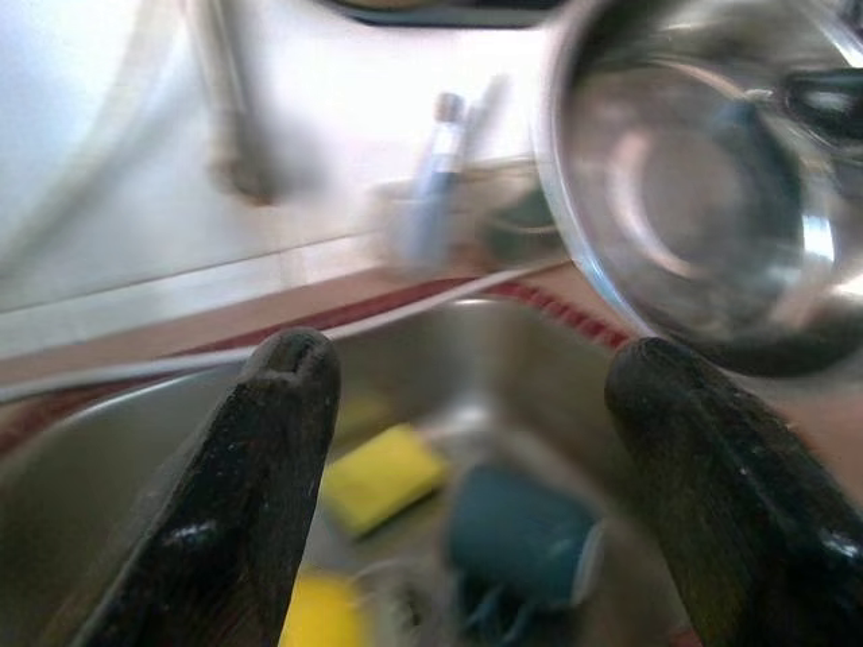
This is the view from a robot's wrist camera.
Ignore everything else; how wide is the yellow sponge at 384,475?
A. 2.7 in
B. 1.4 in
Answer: A
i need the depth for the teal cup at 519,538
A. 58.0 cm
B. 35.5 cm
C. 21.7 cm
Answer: B
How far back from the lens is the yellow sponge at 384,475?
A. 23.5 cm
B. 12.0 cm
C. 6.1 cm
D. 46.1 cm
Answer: D
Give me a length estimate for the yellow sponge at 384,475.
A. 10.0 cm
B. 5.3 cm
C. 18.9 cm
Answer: A
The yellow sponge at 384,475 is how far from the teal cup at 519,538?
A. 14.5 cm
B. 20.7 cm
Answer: A
